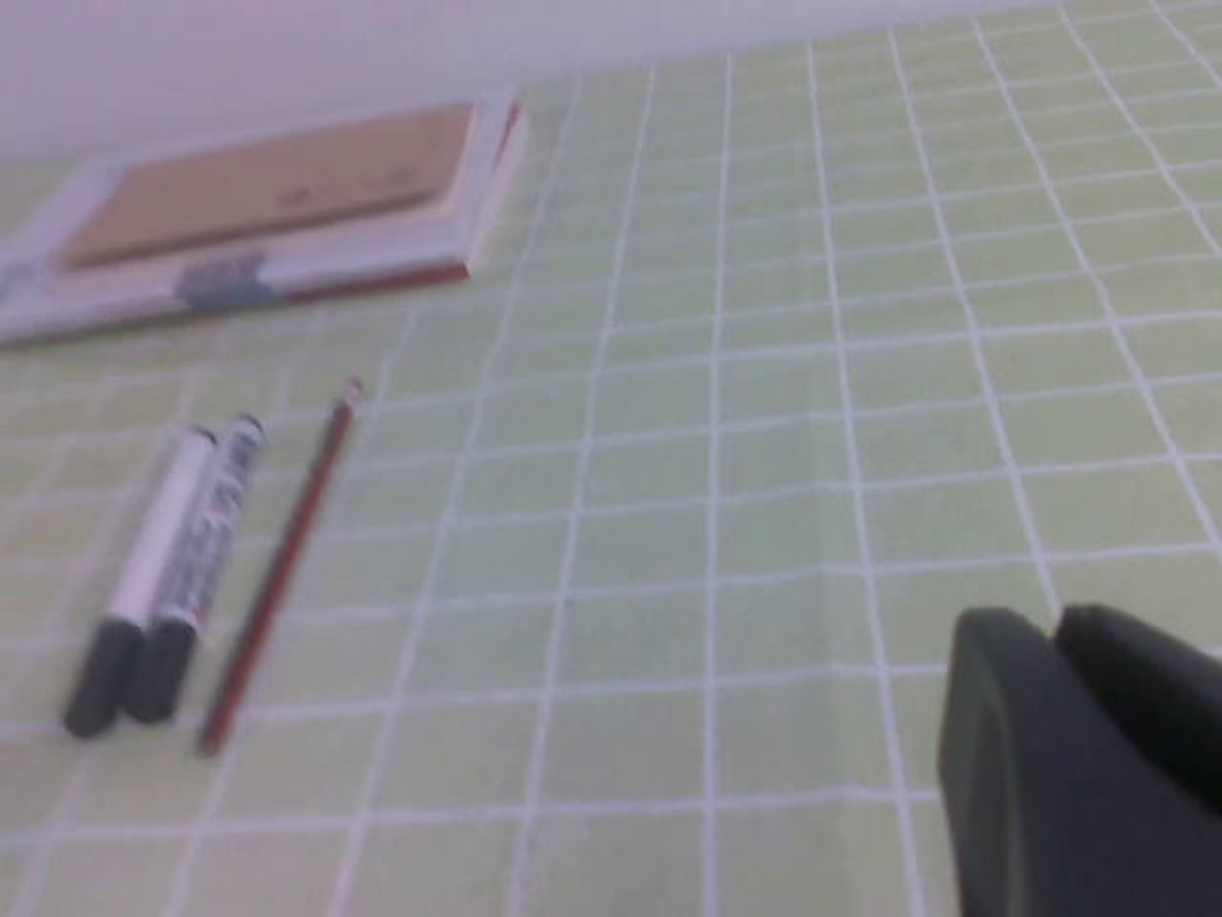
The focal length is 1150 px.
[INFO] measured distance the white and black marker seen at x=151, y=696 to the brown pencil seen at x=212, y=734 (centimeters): 2.5
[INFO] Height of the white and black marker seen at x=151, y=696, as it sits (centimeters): 1.6
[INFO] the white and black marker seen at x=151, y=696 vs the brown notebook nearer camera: white and black marker
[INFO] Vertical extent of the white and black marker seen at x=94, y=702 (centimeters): 1.8
